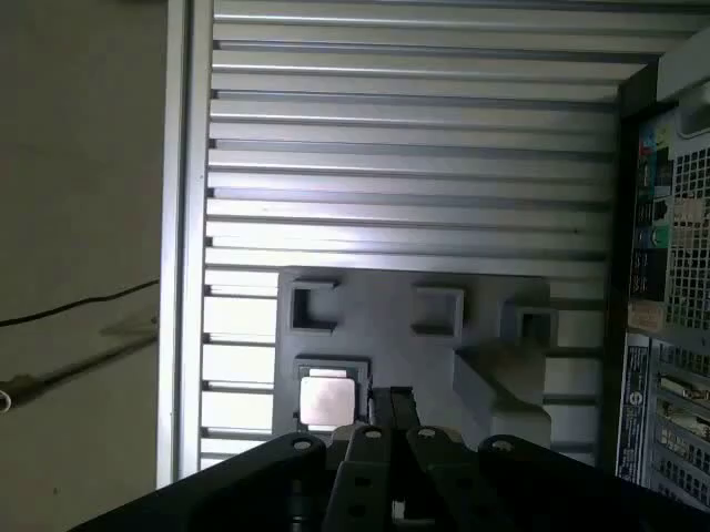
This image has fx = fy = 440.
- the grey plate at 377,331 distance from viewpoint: 13.8 inches
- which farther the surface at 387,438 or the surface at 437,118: the surface at 437,118
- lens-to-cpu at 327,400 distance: 13.3 inches
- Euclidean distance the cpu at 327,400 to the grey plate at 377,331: 2.6 inches
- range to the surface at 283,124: 13.9 inches
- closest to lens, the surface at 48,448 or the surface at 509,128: the surface at 509,128
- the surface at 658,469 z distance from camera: 12.6 inches
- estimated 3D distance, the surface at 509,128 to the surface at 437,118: 2.3 inches
